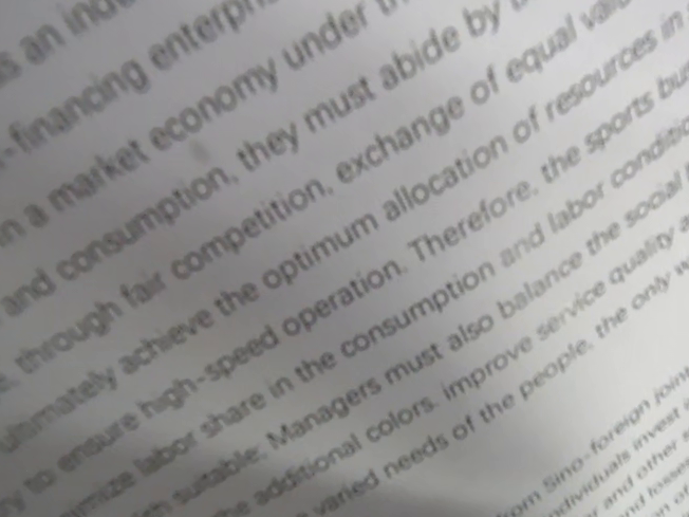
Input: How far from the camera would you say the white printed paper sheet at <319, 131> is?
Output: Around 84 millimeters.
Input: What's the range from the camera to the spot at <259, 189>?
Output: I'd estimate 87 millimeters.
Input: Checking: how far is the spot at <299, 466> from my camera right now?
Output: That's 102 millimeters.
Input: Need depth of the spot at <223, 463> from the camera.
Output: Around 99 millimeters.
